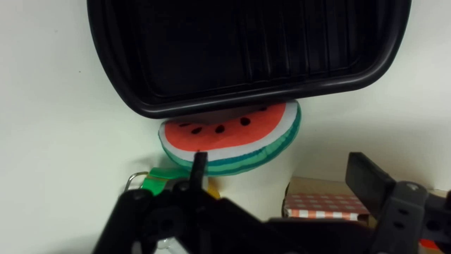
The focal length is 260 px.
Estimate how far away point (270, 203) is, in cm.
28.1
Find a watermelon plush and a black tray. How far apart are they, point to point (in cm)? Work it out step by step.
Watermelon plush: pixel (243, 141), depth ≈ 21.1 cm
Black tray: pixel (198, 56), depth ≈ 24.8 cm
Gap across the image ≈ 8.9 cm
Depth gap = 24.8 - 21.1 = 3.7 cm
Total distance = sqrt(gap across the image^2 + depth gap^2) = sqrt(8.9^2 + 3.7^2) = 9.6 cm
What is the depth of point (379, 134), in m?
0.250
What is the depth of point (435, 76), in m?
0.232
